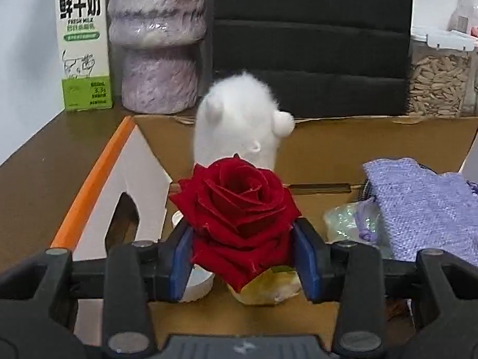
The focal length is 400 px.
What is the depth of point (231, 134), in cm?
22.3
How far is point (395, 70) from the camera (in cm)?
49.3
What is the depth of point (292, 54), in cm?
49.6
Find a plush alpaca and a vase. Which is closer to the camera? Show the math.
Plush alpaca: pixel (238, 120), depth ≈ 22.2 cm
Vase: pixel (156, 7), depth ≈ 46.0 cm
Comparison: 22.2 < 46.0
Closer to the camera: plush alpaca
